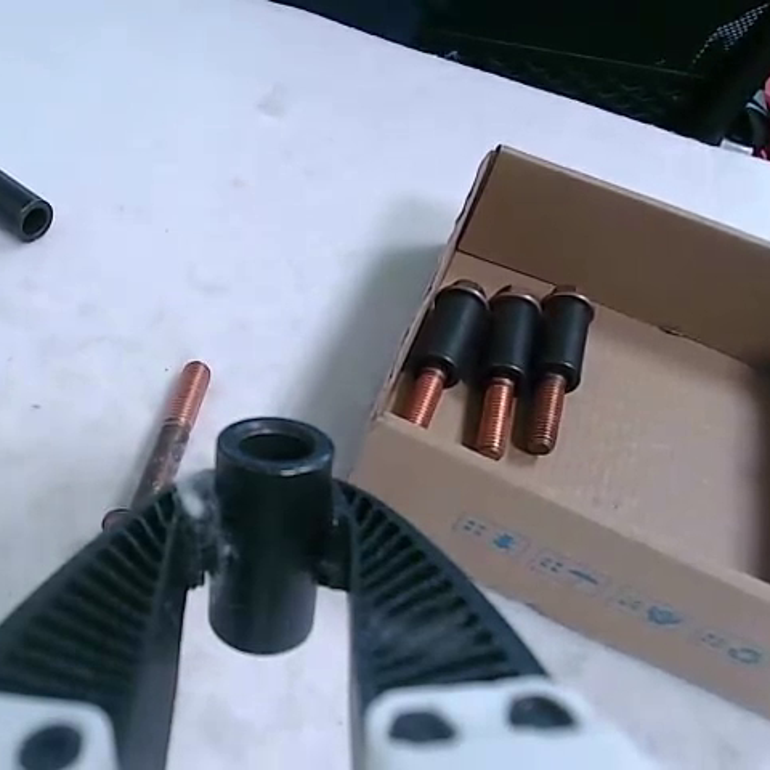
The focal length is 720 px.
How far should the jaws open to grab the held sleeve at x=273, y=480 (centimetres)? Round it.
2 centimetres
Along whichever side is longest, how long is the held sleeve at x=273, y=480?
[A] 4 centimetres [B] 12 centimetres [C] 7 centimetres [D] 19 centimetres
[A]
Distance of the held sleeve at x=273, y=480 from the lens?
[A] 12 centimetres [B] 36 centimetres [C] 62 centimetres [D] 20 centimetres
[A]
